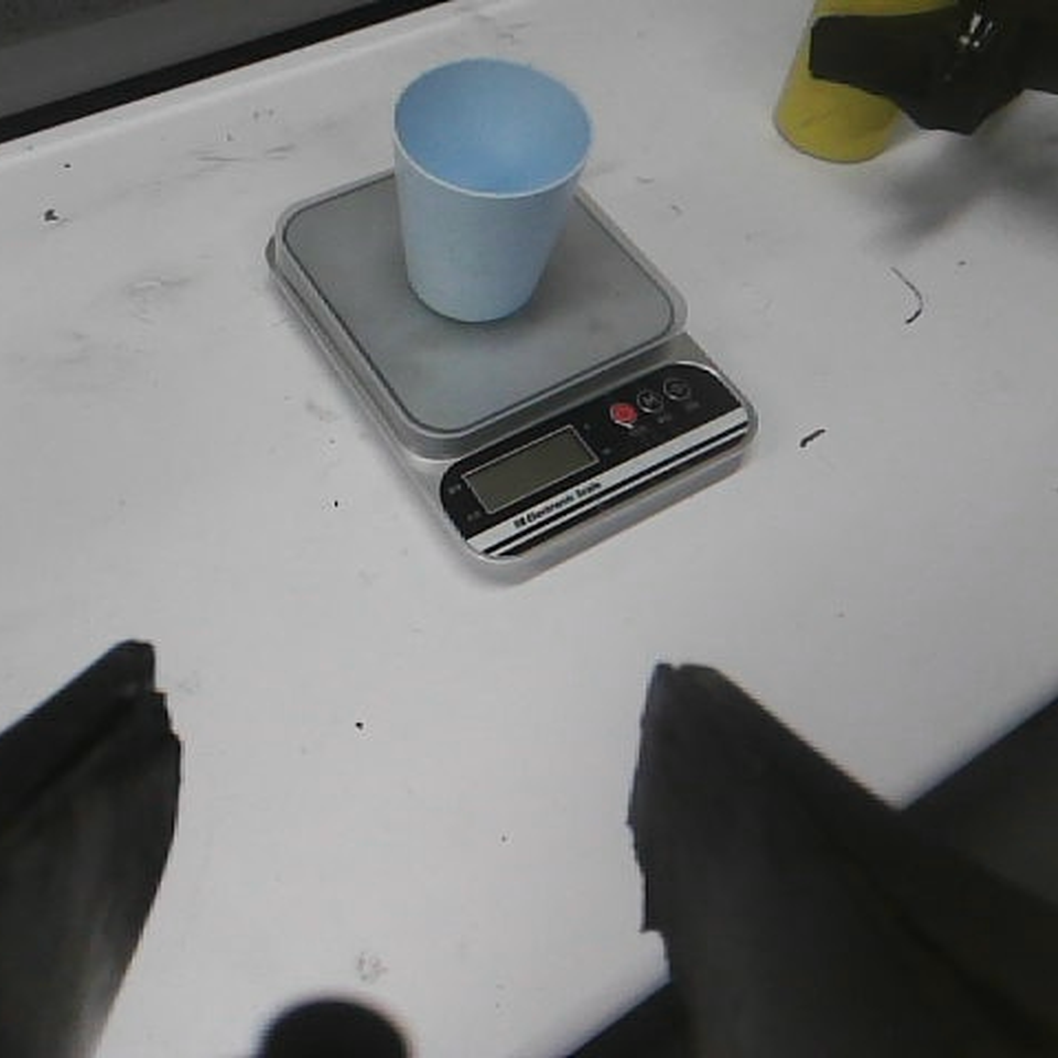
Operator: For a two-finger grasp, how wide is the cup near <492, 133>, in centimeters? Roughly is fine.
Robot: Maybe 7 centimeters.
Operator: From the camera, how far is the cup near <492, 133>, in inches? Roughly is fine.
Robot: About 17 inches from the camera.
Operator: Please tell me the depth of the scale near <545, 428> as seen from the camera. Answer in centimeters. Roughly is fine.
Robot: 45 centimeters or so.
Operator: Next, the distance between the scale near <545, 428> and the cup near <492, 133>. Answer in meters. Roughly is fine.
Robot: approx 0.12 meters
